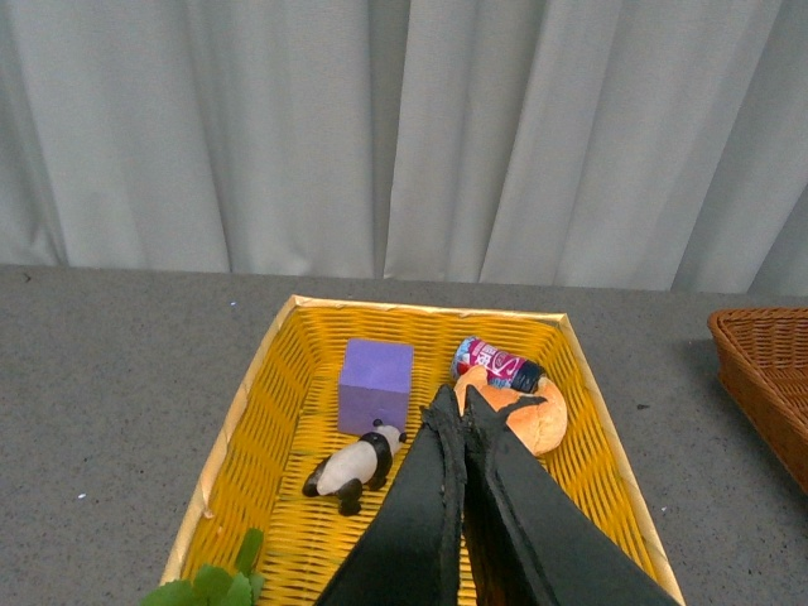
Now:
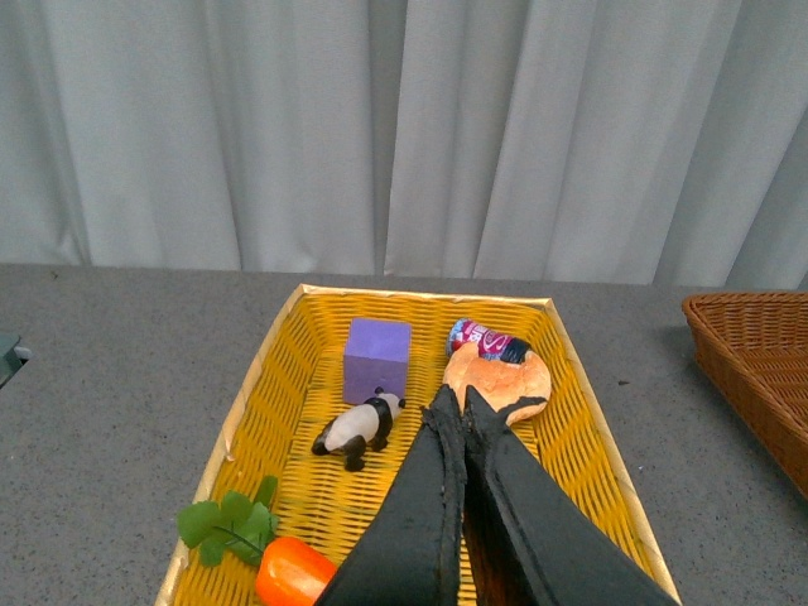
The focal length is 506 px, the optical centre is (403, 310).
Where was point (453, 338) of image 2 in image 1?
[460, 360]
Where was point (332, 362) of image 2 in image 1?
[327, 383]
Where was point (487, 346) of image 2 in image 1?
[497, 370]
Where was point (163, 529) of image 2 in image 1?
[135, 586]
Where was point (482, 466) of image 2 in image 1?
on the gripper
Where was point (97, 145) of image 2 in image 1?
[69, 138]
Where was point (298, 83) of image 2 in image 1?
[290, 71]
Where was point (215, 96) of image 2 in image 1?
[197, 84]
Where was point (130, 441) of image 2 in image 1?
[103, 476]
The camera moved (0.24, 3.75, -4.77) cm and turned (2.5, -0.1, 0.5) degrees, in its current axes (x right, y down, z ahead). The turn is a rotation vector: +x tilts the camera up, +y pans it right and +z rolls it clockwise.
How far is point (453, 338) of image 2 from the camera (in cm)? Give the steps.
In image 1: (460, 360)
Lens distortion: small
Corrected for the turn = (460, 360) rotated by (-2.5, 0.1, -0.5) degrees = (462, 382)
Shift in y = 382 - 338 = 44 px
Pixels from centre = 382 - 310 = 72 px
Depth = (focal length * move down - pixels from centre * move ahead) / shift = (506 * 3.75 - 72 * (-4.77)) / 44 = (1897.5 - (-343.44)) / 44 = 2240.94 / 44 = 50.9 cm
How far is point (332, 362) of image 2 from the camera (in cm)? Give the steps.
In image 1: (327, 383)
Lens distortion: small
Corrected for the turn = (327, 383) rotated by (-2.5, 0.1, -0.5) degrees = (328, 406)
Shift in y = 406 - 362 = 44 px
Pixels from centre = 406 - 310 = 96 px
Depth = (focal length * move down - pixels from centre * move ahead) / shift = (506 * 3.75 - 96 * (-4.77)) / 44 = (1897.5 - (-457.92)) / 44 = 2355.42 / 44 = 53.5 cm
